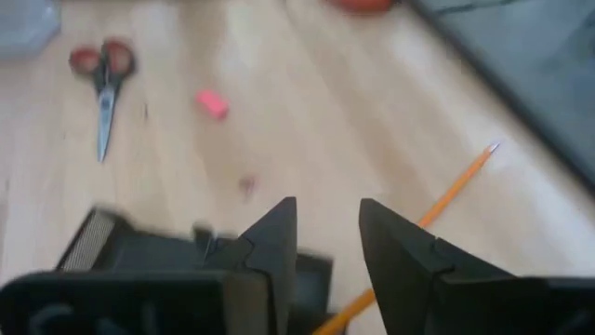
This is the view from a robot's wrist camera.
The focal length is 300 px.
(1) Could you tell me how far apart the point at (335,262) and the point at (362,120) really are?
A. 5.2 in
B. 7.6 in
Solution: B. 7.6 in
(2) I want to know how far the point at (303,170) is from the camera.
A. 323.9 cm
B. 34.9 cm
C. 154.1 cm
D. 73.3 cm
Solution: B. 34.9 cm
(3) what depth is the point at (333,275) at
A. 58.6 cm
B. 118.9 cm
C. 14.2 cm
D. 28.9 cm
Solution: D. 28.9 cm
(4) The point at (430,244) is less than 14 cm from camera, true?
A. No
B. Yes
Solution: B. Yes
